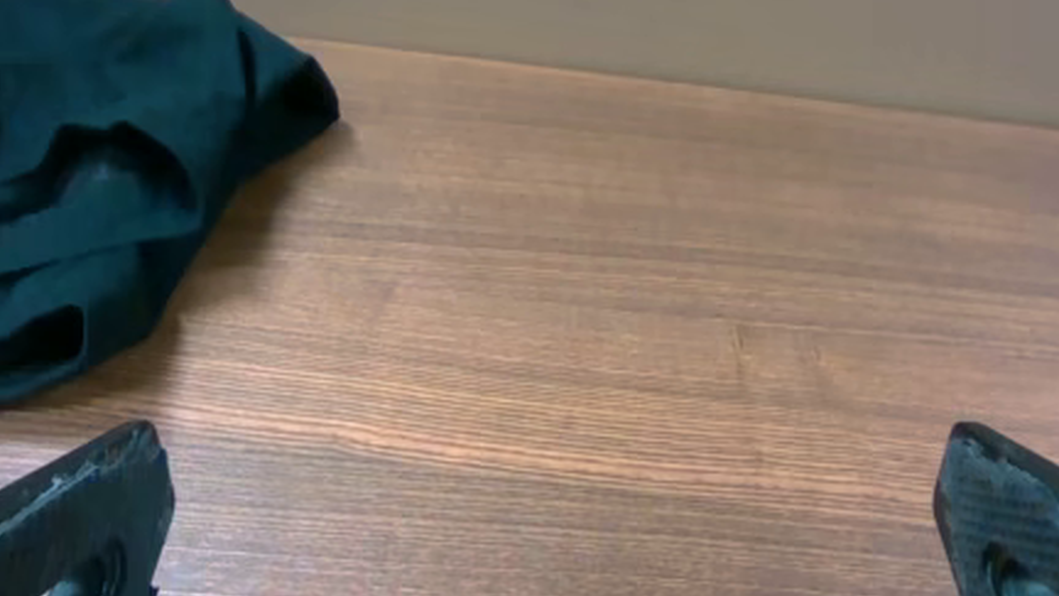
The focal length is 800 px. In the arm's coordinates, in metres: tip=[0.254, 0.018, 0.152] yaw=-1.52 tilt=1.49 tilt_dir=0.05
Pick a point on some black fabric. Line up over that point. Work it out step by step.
Black fabric: pixel (33, 116)
Where the gripper would land: below the image
Gap right in the image ≈ -0.247 m
Gap up in the image ≈ 0.281 m
Image right, in the arm's axes = (cos(yaw), sin(yaw)) = (cos(-1.52), sin(-1.52)) = (0.051, -0.999)
Image up, in the arm's axes = (-sin(yaw), cos(yaw)) = (0.999, 0.051)
Move = gap right * image right + gap up * image up = -0.247 * (0.051, -0.999) + 0.281 * (0.999, 0.051) = (0.268, 0.261) m
Target = tip + move = (0.254, 0.018) + (0.268, 0.261) = (0.522, 0.279) m
Length of the move = sqrt(0.268^2 + 0.261^2) = 0.374 m
Already lined up (within 0.02 m)? 0.374 >= 0.02, so no
